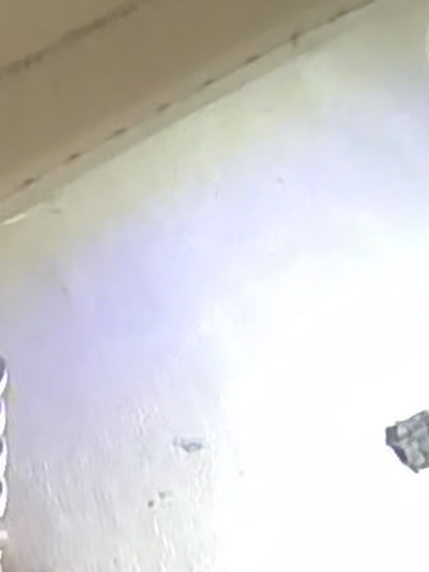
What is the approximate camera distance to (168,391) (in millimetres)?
238

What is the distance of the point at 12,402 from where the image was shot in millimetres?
235

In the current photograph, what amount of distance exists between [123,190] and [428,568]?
11.5cm

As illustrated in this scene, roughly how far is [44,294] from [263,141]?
0.066 meters

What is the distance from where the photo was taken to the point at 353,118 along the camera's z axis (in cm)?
25.9

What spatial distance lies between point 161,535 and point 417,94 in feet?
0.415

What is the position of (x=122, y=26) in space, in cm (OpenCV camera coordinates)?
(-2.3, -6.4, 25.4)

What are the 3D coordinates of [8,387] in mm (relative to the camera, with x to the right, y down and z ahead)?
(-48, 24, 235)

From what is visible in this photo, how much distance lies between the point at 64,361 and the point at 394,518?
0.279ft

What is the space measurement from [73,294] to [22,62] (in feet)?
0.190

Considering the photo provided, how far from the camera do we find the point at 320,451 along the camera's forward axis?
236mm

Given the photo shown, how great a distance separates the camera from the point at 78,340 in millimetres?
240

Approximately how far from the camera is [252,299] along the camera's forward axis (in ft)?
0.800

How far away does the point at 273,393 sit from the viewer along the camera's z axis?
0.239m

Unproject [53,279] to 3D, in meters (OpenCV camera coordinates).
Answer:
(-0.039, -0.002, 0.244)

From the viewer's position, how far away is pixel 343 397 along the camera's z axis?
0.239 m

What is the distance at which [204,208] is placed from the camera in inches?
9.83

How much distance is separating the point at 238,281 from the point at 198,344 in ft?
0.059
